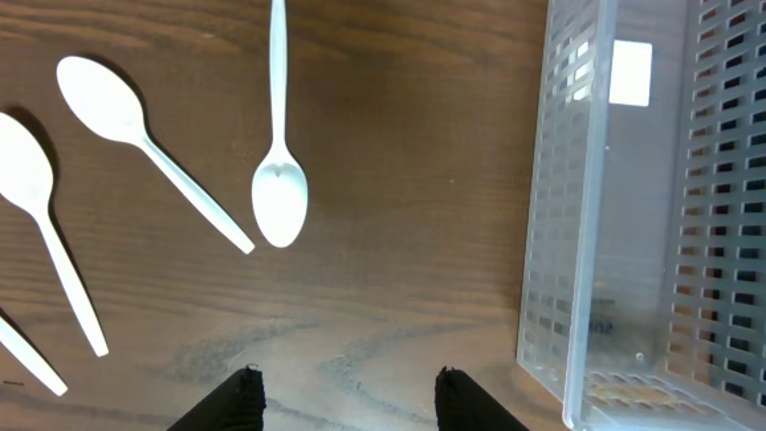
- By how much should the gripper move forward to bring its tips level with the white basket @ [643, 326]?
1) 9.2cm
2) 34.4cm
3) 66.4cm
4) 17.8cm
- 4)
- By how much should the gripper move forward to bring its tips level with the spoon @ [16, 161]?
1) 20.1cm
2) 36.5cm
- 1)
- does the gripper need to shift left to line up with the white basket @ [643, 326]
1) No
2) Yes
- 1)
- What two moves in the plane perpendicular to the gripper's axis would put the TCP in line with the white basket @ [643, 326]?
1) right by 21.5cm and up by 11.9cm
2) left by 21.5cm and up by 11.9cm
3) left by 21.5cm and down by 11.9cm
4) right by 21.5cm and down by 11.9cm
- 4)
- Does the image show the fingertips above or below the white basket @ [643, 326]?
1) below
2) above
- 1)
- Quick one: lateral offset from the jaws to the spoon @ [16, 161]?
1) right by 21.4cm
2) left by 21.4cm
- 2)
